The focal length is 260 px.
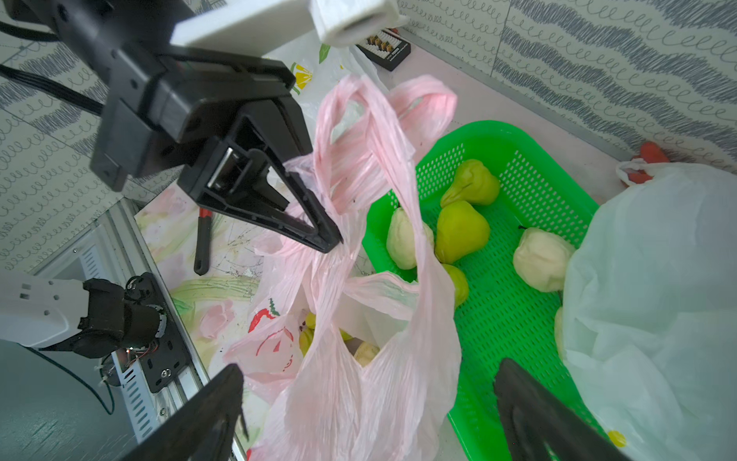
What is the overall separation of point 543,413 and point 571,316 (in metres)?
0.26

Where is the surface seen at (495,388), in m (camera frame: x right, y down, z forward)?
(0.047, 0.054, 0.098)

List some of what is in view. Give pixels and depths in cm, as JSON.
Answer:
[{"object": "plain white bag", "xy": [663, 301], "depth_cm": 25.4}]

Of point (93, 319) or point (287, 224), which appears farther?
point (93, 319)

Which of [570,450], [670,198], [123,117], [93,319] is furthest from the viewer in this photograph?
[93,319]

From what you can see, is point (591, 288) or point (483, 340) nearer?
point (591, 288)

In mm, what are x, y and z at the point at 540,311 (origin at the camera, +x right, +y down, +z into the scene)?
(240, 104, 370)

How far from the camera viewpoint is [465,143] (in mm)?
390

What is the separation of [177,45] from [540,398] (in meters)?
0.18

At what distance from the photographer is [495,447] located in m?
0.29

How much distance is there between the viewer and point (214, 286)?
473 millimetres

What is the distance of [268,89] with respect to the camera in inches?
5.47

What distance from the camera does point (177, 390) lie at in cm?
42.1

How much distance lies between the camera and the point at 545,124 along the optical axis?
0.47 meters

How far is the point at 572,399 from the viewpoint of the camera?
0.33 m

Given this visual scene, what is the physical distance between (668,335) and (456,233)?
0.21 m

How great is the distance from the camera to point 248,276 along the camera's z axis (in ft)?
1.54

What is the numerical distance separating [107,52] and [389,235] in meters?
0.32
